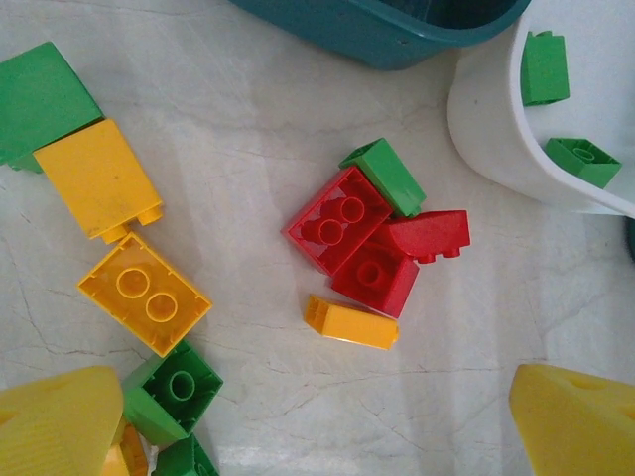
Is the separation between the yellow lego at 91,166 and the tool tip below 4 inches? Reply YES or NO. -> NO
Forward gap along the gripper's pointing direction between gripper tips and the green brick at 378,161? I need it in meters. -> The axial distance from the jaws to the green brick at 378,161 is 0.118 meters.
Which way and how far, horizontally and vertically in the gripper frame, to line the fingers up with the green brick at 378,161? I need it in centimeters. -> In gripper coordinates, pointing the fingers straight at the green brick at 378,161 calls for a shift of 3.2 centimeters to the right and 2.4 centimeters up.
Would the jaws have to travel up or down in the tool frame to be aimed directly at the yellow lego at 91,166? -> In the gripper frame, the vertical direction toward the yellow lego at 91,166 is up.
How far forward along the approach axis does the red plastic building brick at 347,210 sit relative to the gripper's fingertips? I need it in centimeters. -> Along the tool axis, the red plastic building brick at 347,210 sits beyond the tool tip by 11.8 centimeters.
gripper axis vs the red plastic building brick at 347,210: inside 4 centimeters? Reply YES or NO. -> YES
